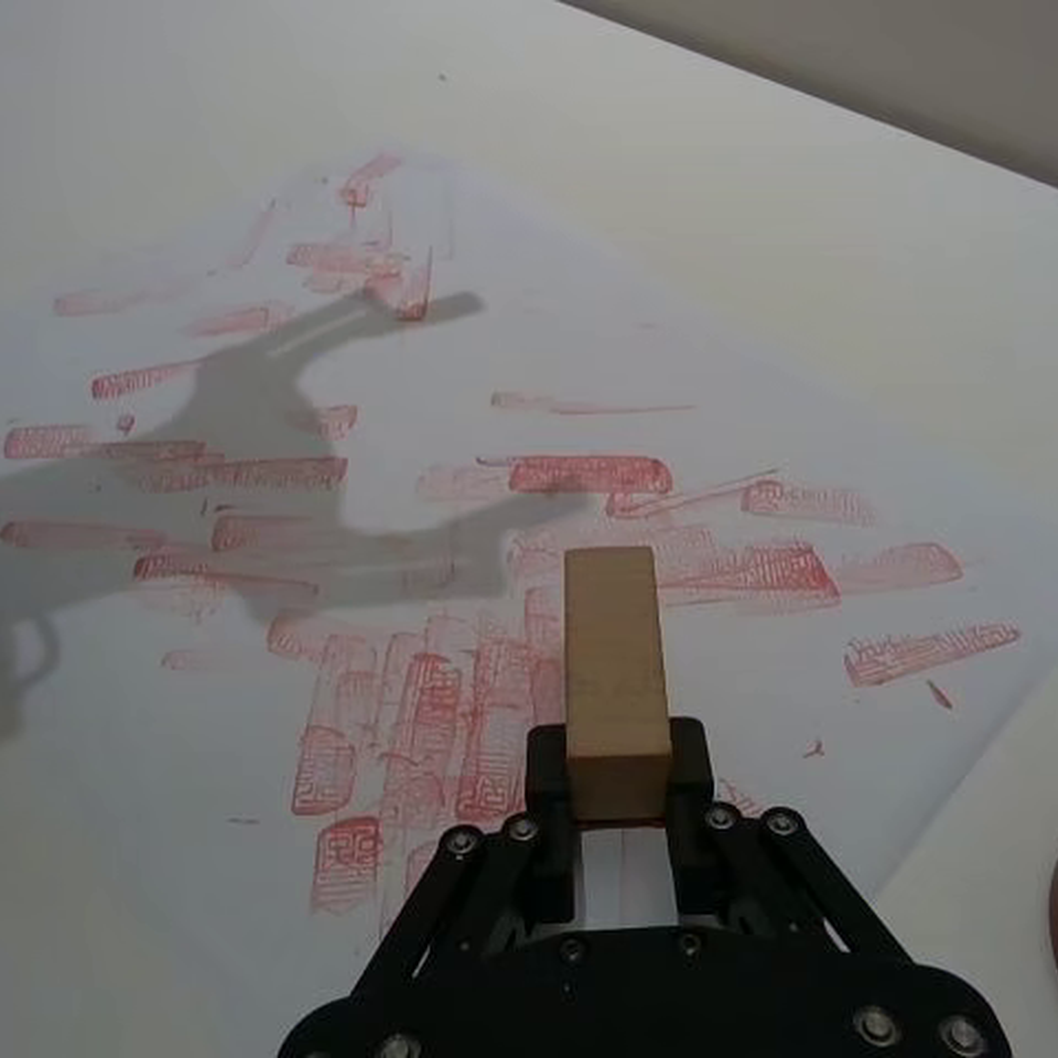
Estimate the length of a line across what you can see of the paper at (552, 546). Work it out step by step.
Real size ≈ 21.5 cm
Opposite edges: (56, 776), (856, 407)
Size in pixels = √((856 − 56)² + (776 − 407)²) = 881 px
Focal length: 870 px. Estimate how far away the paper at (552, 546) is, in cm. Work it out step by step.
Depth = focal length × real size / size in pixels = 870 × 21.5 / 881 = 21.2 cm
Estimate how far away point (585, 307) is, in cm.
27.0
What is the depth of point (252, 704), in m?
0.188
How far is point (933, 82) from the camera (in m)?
0.336
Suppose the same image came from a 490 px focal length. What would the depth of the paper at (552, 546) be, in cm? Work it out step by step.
Depth = focal length × real size / size in pixels = 490 × 21.5 / 881 = 12.0 cm
